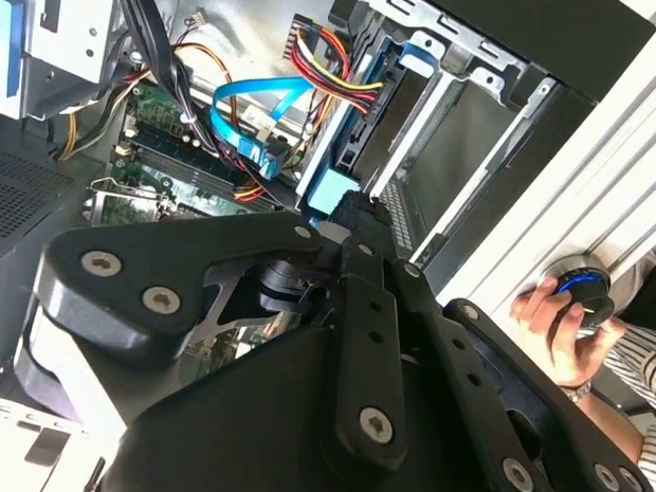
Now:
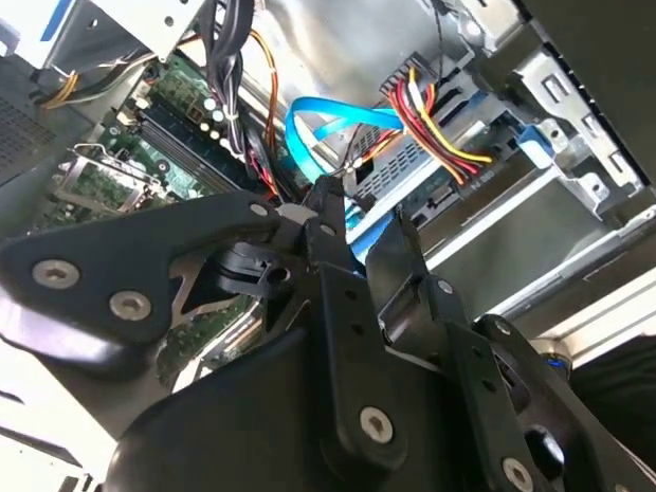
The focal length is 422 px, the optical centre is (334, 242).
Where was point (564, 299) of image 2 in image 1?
[498, 191]
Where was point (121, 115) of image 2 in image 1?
[118, 148]
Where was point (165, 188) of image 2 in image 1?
[174, 201]
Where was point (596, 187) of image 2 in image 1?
[488, 79]
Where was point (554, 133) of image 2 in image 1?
[428, 43]
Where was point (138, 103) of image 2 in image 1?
[126, 133]
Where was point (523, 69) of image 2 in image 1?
out of view
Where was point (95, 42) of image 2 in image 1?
[59, 90]
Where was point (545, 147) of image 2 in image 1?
[426, 57]
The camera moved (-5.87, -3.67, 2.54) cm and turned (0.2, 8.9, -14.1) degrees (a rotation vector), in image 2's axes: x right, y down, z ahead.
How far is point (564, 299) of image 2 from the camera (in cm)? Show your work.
In image 1: (498, 191)
Lens distortion: small
Without the rotation = (498, 191) rotated by (-0.2, -8.9, 14.1) degrees = (434, 227)
Shift in x = 434 - 564 = -130 px
Pixels from centre = 434 - 334 = 100 px
Depth = (focal length × move right - pixels from centre × move ahead) / shift = (422 × (-5.87) - 100 × 2.54) / (-130) = (-2477.14 - 254) / (-130) = -2731.14 / (-130) = 21.0 cm
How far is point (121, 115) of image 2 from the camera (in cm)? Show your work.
In image 1: (118, 148)
Lens distortion: small
Without the rotation = (118, 148) rotated by (-0.2, -8.9, 14.1) degrees = (62, 78)
Shift in x = 62 - 121 = -59 px
Pixels from centre = 62 - 334 = -272 px
Depth = (focal length × move right - pixels from centre × move ahead) / shift = (422 × (-5.87) - (-272) × 2.54) / (-59) = (-2477.14 - (-690.88)) / (-59) = -1786.26 / (-59) = 30.3 cm
